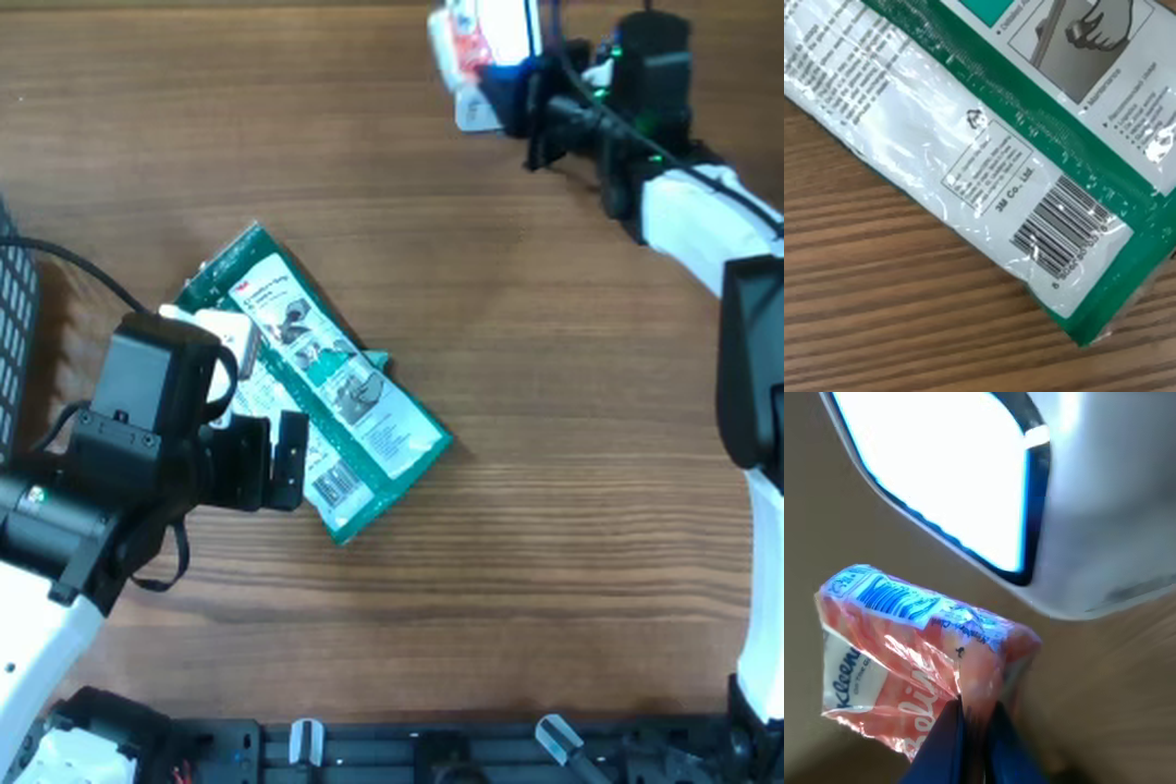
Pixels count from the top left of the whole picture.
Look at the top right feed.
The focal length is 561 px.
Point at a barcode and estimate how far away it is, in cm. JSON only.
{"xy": [1070, 227], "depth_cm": 23.2}
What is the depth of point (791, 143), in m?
0.25
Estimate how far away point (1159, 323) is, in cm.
27.0
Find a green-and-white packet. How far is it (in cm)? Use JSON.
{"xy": [910, 42], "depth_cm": 21.8}
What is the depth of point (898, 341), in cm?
25.2
